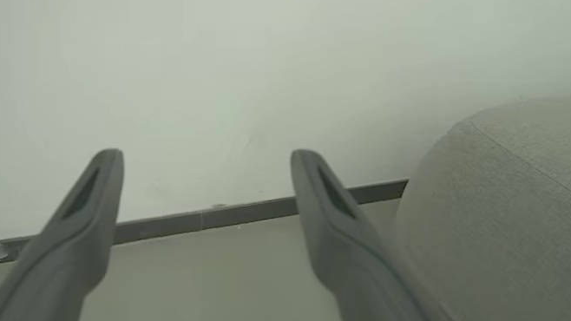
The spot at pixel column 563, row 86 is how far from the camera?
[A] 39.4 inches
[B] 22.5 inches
A

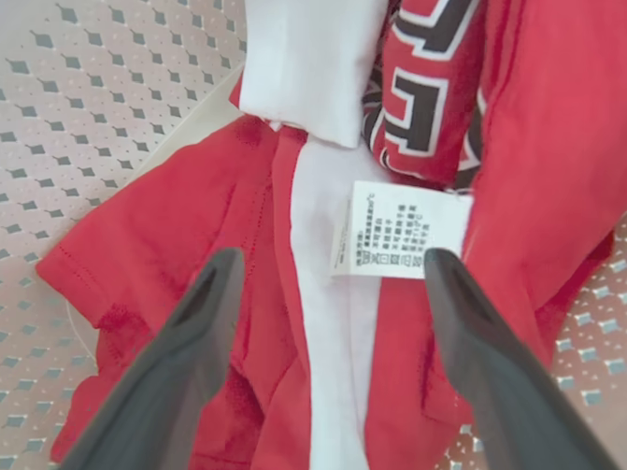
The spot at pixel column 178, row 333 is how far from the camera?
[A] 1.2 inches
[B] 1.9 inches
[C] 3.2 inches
C

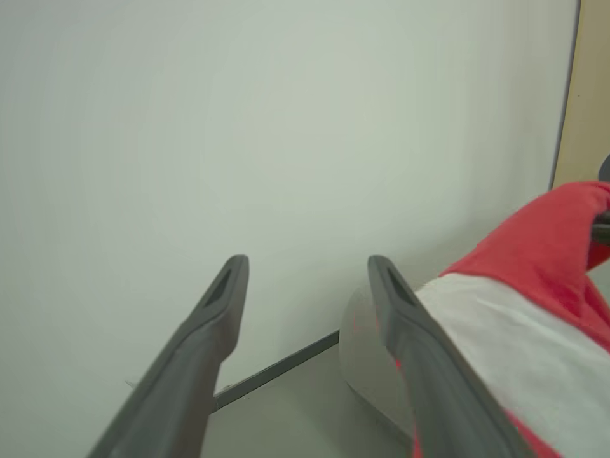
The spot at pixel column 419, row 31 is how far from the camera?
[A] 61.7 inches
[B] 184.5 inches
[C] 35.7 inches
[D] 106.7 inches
C

